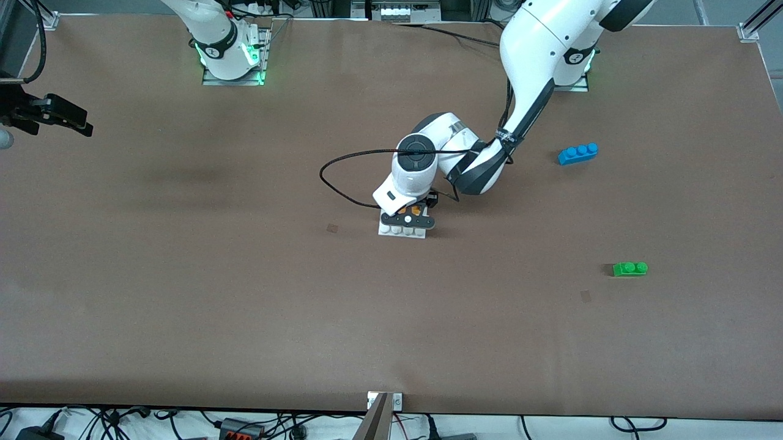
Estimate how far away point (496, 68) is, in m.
1.284
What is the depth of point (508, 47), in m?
0.670
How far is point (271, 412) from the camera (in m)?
0.968
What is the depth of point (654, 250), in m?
1.088
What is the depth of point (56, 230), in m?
1.114
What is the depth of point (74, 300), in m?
1.046
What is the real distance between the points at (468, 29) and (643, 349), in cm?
108.8
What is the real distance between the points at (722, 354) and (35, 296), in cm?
177.1
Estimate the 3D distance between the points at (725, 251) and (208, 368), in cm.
139.7
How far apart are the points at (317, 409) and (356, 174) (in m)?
0.629
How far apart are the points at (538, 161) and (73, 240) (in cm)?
133.3
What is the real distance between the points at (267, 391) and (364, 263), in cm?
39.5
